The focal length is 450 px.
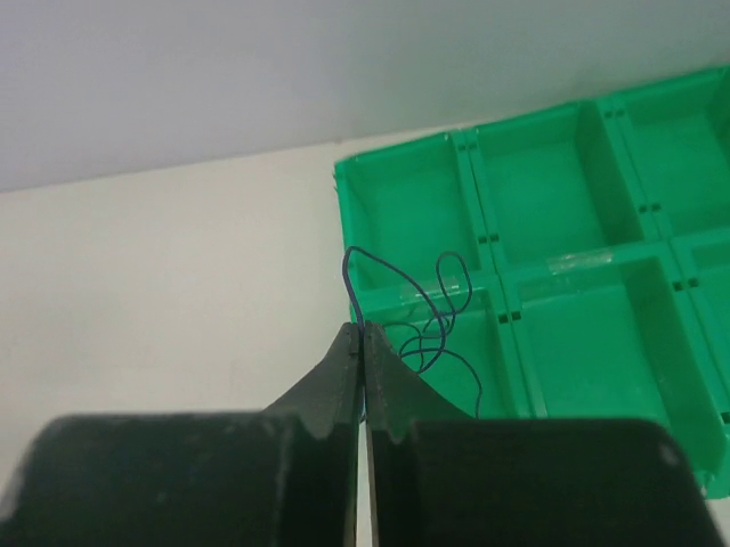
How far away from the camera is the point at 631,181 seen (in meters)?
0.347

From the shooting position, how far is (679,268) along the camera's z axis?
313mm

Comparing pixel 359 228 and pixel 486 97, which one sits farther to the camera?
pixel 486 97

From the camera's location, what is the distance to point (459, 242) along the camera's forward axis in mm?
442

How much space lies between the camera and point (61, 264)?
573 millimetres

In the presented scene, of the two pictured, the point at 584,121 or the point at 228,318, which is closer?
the point at 584,121

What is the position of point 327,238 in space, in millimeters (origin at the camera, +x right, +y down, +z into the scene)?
(-42, -45, 486)

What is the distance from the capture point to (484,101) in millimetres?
458

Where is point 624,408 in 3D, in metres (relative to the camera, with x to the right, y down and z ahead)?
(0.209, 0.104, 0.357)

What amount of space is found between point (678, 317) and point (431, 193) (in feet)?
0.811

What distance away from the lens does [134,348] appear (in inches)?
19.83

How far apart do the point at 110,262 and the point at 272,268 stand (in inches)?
8.87

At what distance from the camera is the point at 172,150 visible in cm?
54.3

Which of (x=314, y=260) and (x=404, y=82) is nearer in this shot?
(x=404, y=82)

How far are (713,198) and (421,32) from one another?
299mm

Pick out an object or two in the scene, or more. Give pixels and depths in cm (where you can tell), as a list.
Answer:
- green tray (548, 171): 44.2 cm
- single blue wire (347, 279)

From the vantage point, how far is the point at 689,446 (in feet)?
1.049

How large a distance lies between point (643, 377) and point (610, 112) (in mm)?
222
